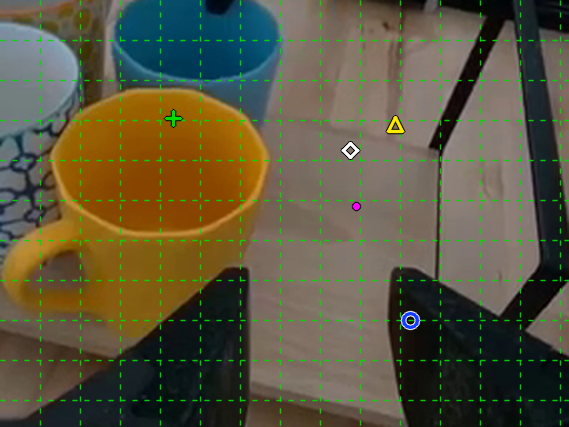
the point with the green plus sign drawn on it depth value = 30 centimeters.
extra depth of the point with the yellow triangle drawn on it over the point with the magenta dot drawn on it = 12 centimeters.
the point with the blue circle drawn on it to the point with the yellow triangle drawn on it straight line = 45 centimeters.
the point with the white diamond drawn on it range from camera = 43 centimeters.
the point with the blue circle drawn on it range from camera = 10 centimeters.
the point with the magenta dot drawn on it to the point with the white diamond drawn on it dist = 5 centimeters.
